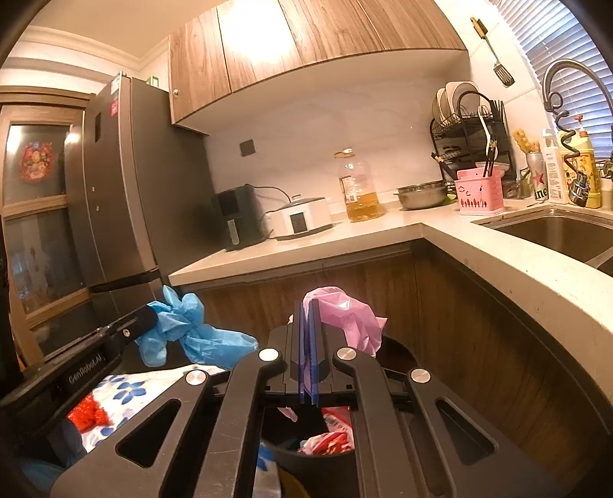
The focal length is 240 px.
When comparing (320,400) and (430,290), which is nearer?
(320,400)

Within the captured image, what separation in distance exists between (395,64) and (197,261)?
1.394 meters

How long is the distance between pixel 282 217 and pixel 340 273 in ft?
1.272

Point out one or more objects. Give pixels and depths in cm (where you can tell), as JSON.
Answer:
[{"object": "crumpled pink glove", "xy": [349, 318], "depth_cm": 13.6}, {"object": "sink", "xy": [556, 234]}]

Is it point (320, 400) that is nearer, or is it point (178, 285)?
point (320, 400)

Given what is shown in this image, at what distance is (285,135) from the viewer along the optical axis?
122.7 centimetres

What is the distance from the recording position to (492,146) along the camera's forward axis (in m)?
0.433

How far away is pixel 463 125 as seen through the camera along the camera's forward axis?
0.700m

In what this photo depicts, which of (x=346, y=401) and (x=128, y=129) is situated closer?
(x=346, y=401)

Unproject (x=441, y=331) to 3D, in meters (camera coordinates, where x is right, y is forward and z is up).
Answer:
(0.453, 0.660, -0.267)

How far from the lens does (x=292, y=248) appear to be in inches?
30.55

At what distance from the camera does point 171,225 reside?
3.113 ft

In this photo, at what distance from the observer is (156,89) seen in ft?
2.749

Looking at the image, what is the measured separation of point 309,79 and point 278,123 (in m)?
0.358

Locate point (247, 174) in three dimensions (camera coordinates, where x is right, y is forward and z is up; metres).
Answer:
(-0.336, 1.308, 0.444)

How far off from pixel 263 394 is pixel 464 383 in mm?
647

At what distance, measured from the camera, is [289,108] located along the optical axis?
118.7 cm

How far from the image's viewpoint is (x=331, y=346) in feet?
0.303
